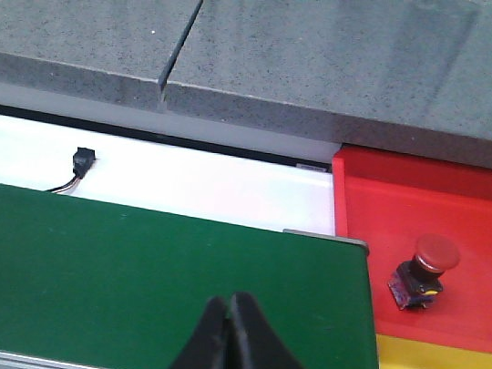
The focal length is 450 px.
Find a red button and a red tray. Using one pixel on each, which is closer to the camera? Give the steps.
Red button: pixel (438, 252), depth ≈ 39.7 cm
Red tray: pixel (394, 198), depth ≈ 55.4 cm
Compare the depths: 39.7 < 55.4
Closer to the camera: red button
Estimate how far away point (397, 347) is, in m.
0.391
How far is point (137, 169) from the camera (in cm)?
53.7
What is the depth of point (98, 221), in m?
0.386
